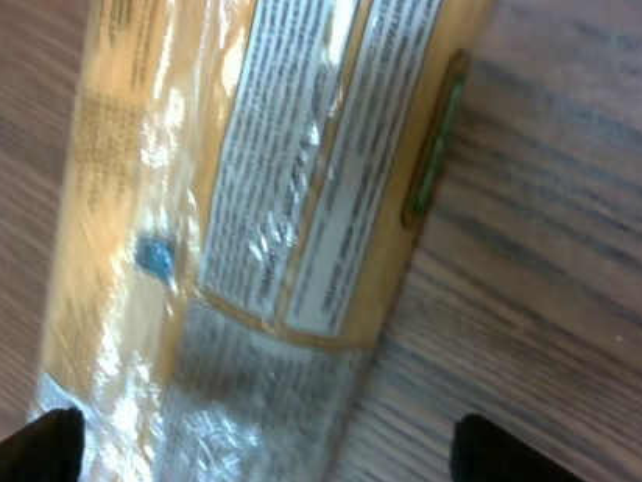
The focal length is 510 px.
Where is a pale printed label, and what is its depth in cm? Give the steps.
Location: (390, 85)
Opposite edges: (335, 141), (392, 158)
Size in pixels = √((392 − 335)² + (158 − 141)²) = 59 px
Real size ≈ 1.1 cm
Distance from the camera = focal length × real size / size in pixels = 510 × 1.1 / 59 = 9.5 cm
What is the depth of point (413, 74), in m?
0.087
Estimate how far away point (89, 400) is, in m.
0.122
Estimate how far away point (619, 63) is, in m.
0.099
